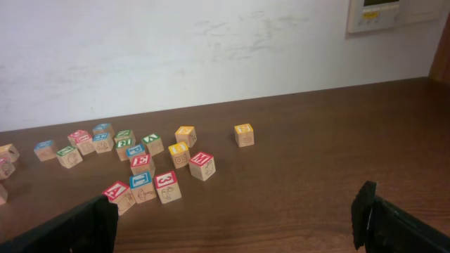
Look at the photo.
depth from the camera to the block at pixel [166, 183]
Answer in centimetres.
32.6 centimetres

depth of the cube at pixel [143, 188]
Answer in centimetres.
32.8 centimetres

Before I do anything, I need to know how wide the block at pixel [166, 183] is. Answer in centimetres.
3.0 centimetres

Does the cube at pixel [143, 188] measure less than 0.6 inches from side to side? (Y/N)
N

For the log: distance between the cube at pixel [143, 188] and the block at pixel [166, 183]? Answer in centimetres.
3.5 centimetres

